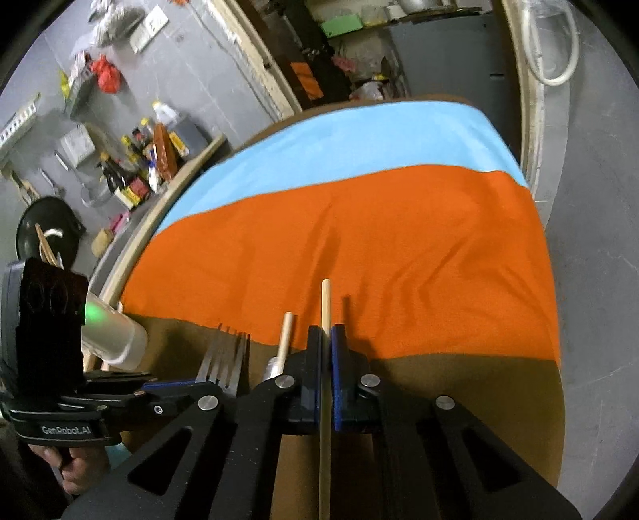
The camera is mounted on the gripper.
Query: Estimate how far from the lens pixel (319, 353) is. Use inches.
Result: About 4.0 inches.
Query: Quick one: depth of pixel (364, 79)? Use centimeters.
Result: About 130.0 centimeters.
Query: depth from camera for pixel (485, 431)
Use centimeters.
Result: About 4.9 centimeters.
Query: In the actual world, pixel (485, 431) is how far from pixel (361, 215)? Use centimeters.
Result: About 15.9 centimeters.
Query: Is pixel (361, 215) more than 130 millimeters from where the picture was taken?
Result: Yes.
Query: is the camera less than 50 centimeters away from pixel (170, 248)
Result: Yes.
